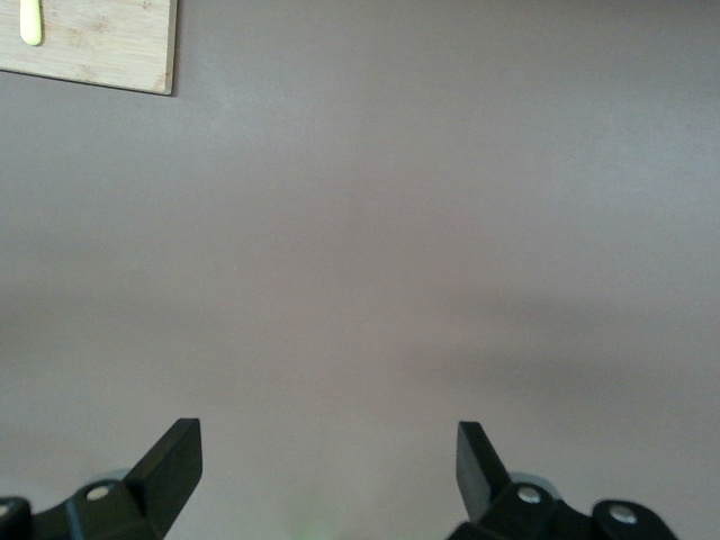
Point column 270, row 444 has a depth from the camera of 63.2 cm.
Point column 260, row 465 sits 64.0 cm from the camera.
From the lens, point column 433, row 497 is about 63.6 cm away.
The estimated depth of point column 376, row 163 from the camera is 53.8 cm.
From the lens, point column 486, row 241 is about 55.1 cm away.
